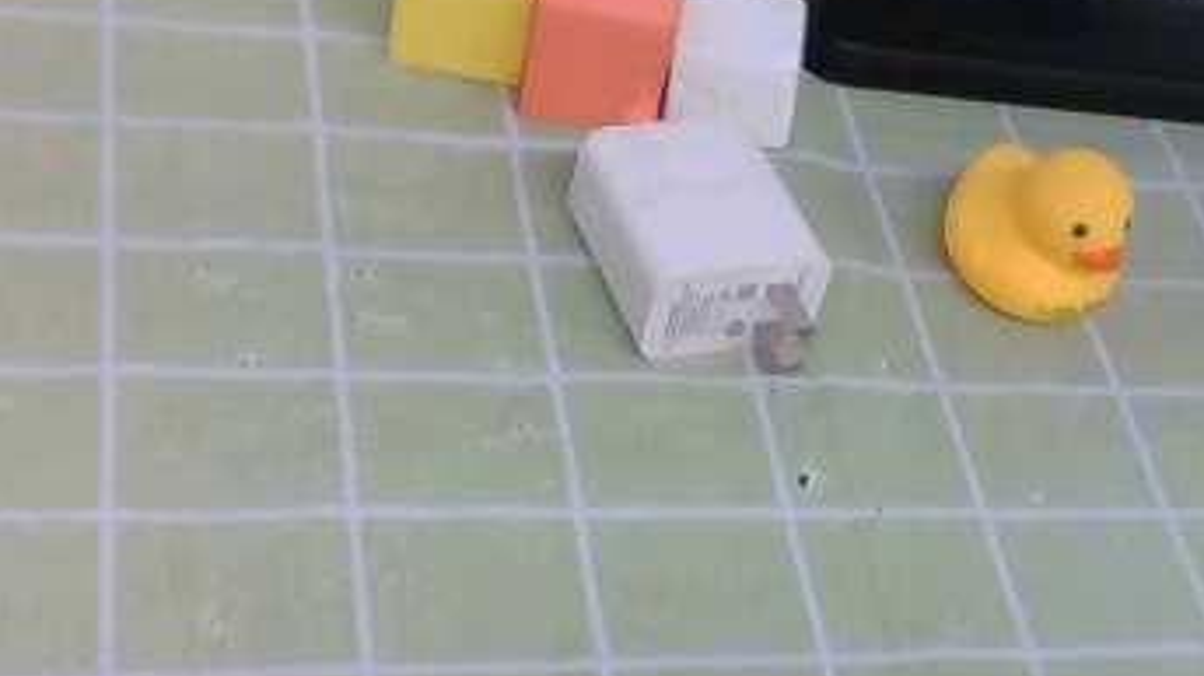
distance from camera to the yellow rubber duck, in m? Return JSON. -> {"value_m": 0.524}
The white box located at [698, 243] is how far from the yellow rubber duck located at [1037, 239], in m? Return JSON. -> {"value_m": 0.091}
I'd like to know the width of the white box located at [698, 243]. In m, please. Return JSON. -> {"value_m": 0.047}
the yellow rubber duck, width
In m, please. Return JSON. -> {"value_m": 0.047}
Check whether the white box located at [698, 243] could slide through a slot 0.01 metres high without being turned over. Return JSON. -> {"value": false}
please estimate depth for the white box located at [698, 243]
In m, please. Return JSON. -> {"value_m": 0.485}
